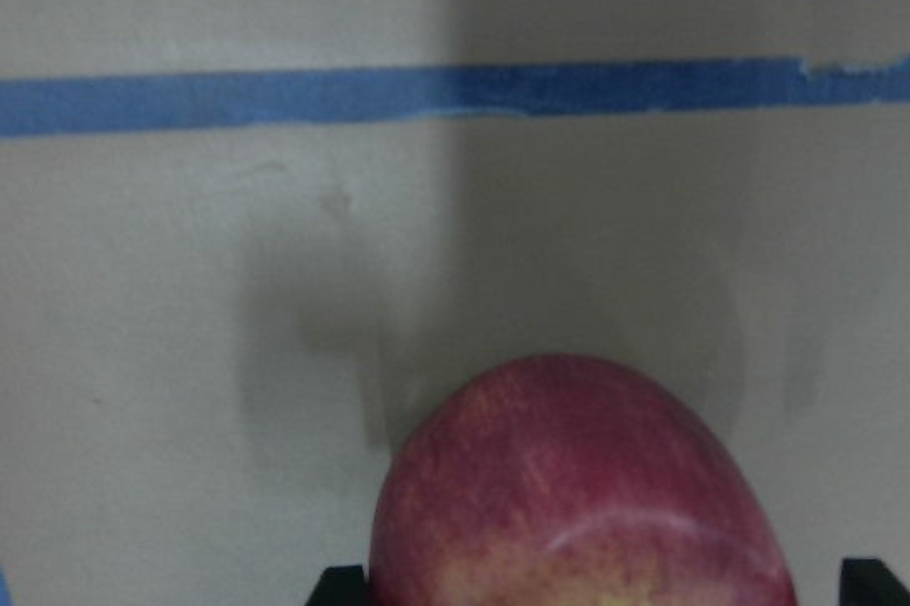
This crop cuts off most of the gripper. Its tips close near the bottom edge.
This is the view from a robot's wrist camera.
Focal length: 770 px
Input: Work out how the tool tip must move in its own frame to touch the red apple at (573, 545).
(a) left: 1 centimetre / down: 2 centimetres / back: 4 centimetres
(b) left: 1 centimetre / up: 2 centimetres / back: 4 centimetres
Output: b
